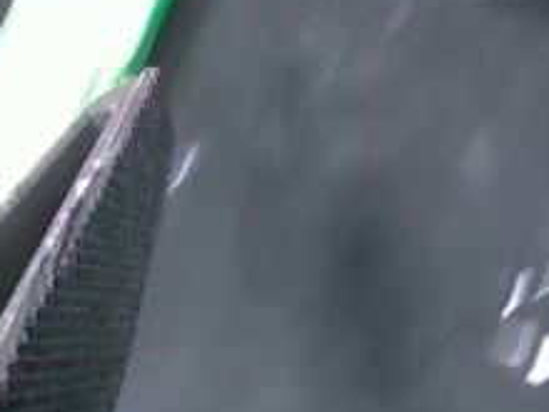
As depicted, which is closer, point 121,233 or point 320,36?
point 121,233

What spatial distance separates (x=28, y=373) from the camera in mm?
86

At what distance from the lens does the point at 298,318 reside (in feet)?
0.646

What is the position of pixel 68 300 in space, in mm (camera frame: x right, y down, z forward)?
(-22, 10, 96)

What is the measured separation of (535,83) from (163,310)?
0.351 feet

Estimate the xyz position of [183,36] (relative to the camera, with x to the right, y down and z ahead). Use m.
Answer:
(-0.022, -0.042, 0.201)

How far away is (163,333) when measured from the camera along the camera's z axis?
198 mm

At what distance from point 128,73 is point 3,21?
1.43 inches

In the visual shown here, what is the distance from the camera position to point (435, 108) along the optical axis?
198 mm

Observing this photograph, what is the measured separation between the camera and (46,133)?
18.1 centimetres

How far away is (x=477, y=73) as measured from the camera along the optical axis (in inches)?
7.82

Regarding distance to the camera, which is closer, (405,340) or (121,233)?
(121,233)

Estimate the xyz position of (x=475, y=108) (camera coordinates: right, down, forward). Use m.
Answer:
(0.051, -0.024, 0.198)

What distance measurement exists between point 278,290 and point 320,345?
1.6cm

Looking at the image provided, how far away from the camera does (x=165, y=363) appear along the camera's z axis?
19.7cm

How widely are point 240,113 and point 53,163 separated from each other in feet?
0.316

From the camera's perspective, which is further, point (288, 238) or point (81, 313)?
point (288, 238)

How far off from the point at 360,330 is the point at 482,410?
0.116 feet

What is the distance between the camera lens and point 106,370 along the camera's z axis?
0.109 meters

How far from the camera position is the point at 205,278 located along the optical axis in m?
0.198
